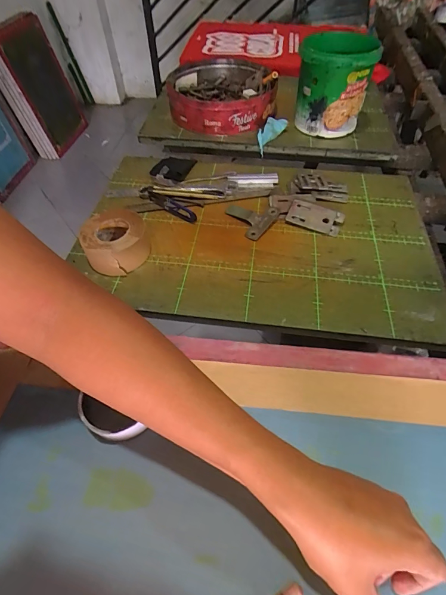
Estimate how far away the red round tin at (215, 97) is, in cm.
86.3
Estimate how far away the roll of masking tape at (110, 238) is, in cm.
54.0
